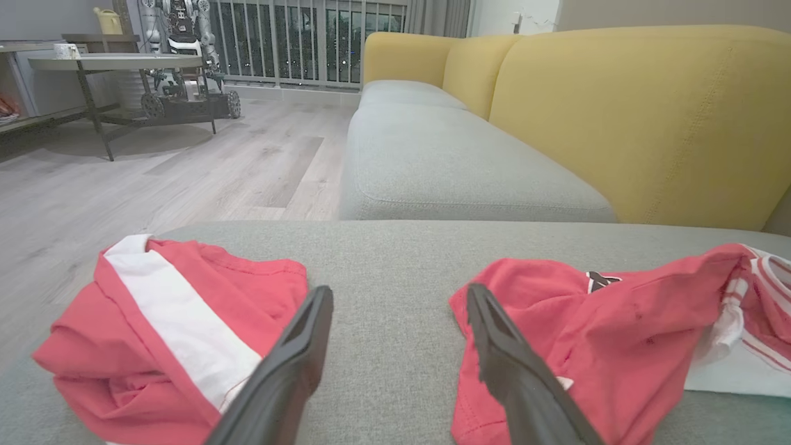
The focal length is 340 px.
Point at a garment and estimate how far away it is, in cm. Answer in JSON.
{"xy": [166, 331], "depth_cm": 20.0}
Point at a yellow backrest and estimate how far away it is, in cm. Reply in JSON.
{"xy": [677, 110], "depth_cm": 60.7}
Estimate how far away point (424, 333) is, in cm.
27.2
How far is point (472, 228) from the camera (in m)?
0.45
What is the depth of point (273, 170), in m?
1.70
